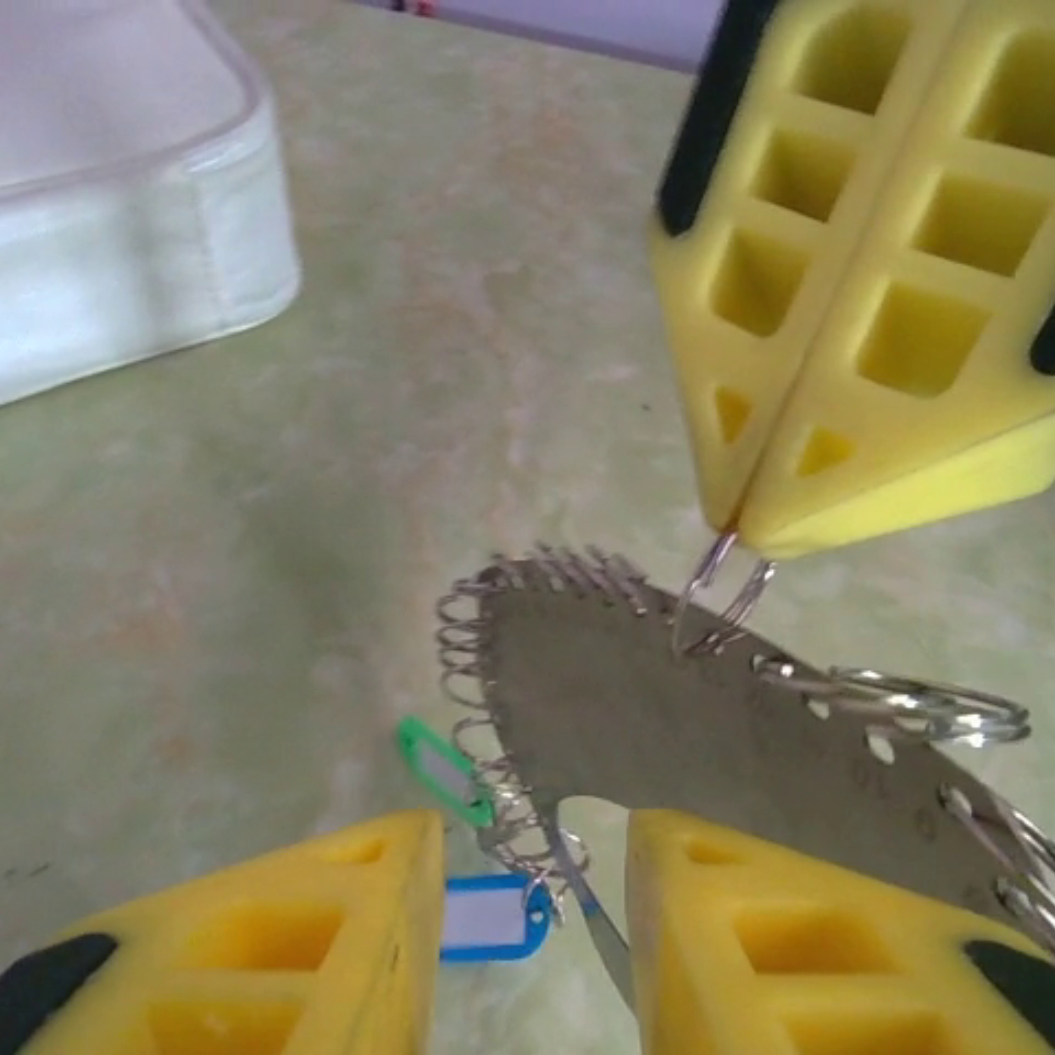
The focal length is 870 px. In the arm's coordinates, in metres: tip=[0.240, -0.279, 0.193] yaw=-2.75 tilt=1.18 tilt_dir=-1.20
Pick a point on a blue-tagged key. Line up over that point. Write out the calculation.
Blue-tagged key: pixel (491, 924)
Where the gripper would land: (495, 1043)
Error right in the picture ≈ -0.003 m
Error up in the picture ≈ 0.030 m
Picture right, in the arm's axes = (cos(yaw), sin(yaw)) = (cos(-2.75), sin(-2.75)) = (-0.924, -0.382)
Picture up, in the arm's axes = (-sin(yaw), cos(yaw)) = (0.382, -0.924)
Move = error right × picture right + error up × picture up = -0.003 × (-0.924, -0.382) + 0.030 × (0.382, -0.924) = (0.014, -0.027) m
Target = tip + move = (0.240, -0.279) + (0.014, -0.027) = (0.254, -0.306) m
Length of the move = √(0.014² + (-0.027)²) = 0.030 m
Lined up before the move (within 0.02 m)? 0.030 ≥ 0.02, so no
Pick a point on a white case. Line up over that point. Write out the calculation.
White case: pixel (56, 196)
Where the gripper would land: (495, 1043)
Error right in the picture ≈ -0.176 m
Error up in the picture ≈ 0.255 m
Picture right, in the arm's axes = (cos(yaw), sin(yaw)) = (cos(-2.75), sin(-2.75)) = (-0.924, -0.382)
Picture up, in the arm's axes = (-sin(yaw), cos(yaw)) = (0.382, -0.924)
Move = error right × picture right + error up × picture up = -0.176 × (-0.924, -0.382) + 0.255 × (0.382, -0.924) = (0.260, -0.168) m
Target = tip + move = (0.240, -0.279) + (0.260, -0.168) = (0.500, -0.447) m
Length of the move = √(0.260² + (-0.168)²) = 0.310 m
Lined up before the move (within 0.02 m)? 0.310 ≥ 0.02, so no
